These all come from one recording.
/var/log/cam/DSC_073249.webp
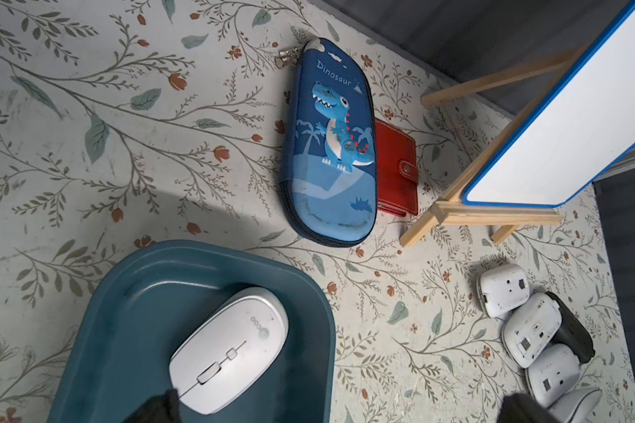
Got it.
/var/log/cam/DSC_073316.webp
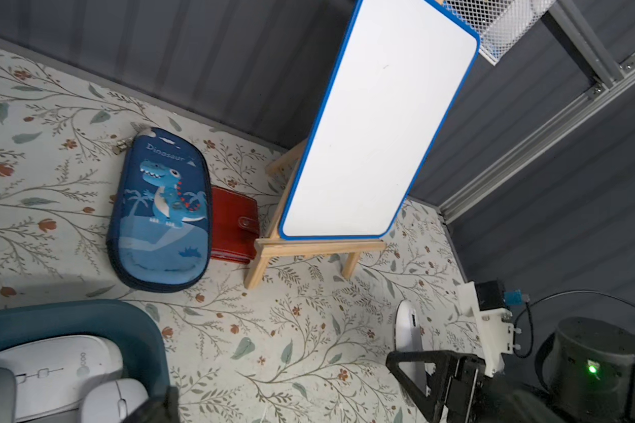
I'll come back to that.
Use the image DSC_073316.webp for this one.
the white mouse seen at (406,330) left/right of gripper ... right
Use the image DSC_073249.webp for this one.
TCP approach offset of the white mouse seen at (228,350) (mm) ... 121
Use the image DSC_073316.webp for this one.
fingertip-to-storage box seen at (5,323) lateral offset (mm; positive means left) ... 253
